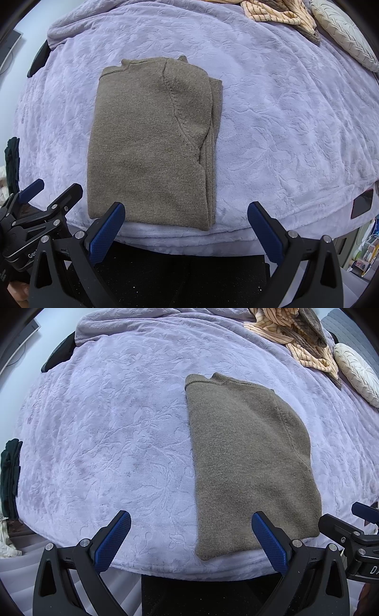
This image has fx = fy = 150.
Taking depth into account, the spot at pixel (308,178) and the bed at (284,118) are 5 inches apart.
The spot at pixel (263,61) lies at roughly 8 inches from the camera.
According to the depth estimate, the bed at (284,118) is 8 inches from the camera.
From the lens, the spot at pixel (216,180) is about 8 inches away.
